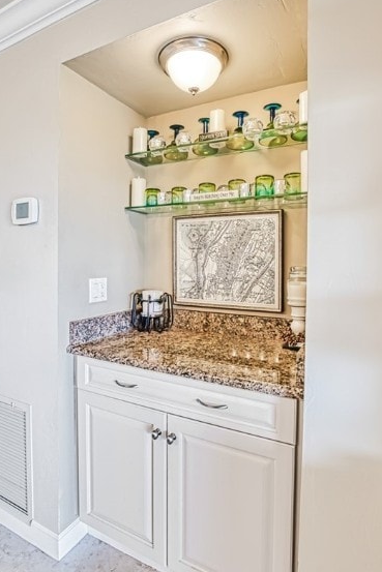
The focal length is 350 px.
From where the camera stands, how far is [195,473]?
4.24ft

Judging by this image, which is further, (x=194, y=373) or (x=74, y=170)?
(x=74, y=170)

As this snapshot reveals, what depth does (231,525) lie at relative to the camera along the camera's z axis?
1.23 metres

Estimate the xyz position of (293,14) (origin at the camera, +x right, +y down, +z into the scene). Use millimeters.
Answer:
(363, -959, 1240)

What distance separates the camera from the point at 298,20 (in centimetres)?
127

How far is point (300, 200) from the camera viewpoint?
1.62 metres

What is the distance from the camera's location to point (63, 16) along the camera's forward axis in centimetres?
149

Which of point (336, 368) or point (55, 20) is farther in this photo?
point (55, 20)

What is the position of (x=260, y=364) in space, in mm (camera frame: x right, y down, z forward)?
(262, 298, 1303)

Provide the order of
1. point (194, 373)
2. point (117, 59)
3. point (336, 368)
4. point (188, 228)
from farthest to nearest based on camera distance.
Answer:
point (188, 228) > point (117, 59) > point (194, 373) > point (336, 368)

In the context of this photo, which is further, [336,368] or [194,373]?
[194,373]

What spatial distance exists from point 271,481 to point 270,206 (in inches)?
47.2

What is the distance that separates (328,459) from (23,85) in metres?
1.97

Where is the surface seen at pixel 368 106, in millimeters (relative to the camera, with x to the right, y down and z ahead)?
(468, -475, 921)

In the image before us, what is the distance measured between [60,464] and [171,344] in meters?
0.74

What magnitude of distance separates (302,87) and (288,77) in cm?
10

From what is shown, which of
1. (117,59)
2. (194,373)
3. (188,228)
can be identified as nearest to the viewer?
(194,373)

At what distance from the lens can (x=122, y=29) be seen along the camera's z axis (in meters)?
1.37

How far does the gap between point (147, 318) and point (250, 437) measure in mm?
919

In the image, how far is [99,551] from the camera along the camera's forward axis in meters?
1.61

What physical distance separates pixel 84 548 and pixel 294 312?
58.3 inches

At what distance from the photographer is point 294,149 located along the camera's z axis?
168 cm

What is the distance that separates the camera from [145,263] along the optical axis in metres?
2.11
